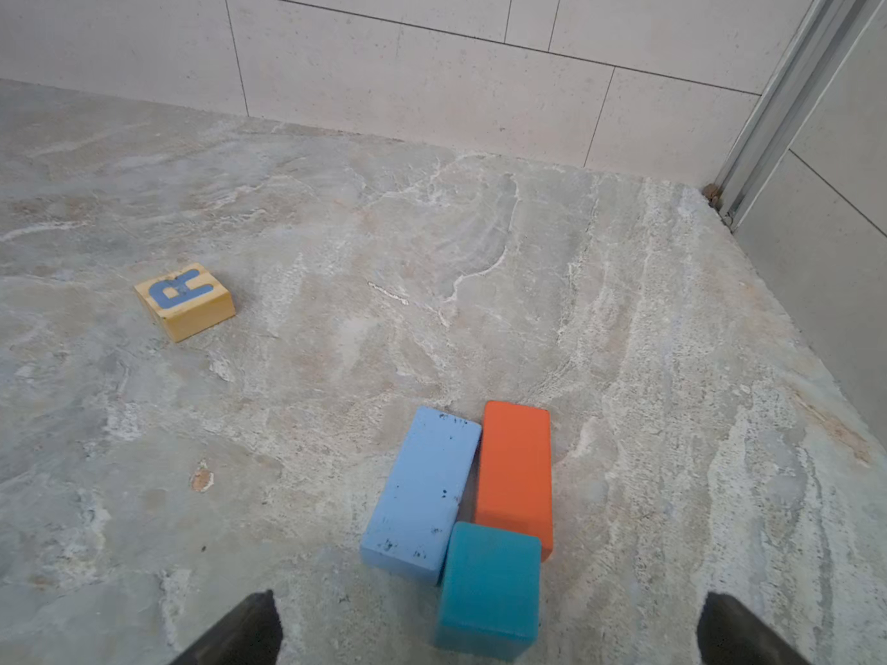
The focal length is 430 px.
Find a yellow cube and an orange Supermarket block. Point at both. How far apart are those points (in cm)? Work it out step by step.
Yellow cube: pixel (188, 301), depth ≈ 20.4 cm
Orange Supermarket block: pixel (513, 478), depth ≈ 17.6 cm
Offset across the image ≈ 16.7 cm
Depth offset = 20.4 - 17.6 = 2.8 cm
Total distance = sqrt(offset across the image^2 + depth offset^2) = sqrt(16.7^2 + 2.8^2) = 16.9 cm
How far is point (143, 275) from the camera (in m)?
0.23
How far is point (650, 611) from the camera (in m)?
0.17
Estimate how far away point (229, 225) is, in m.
0.27
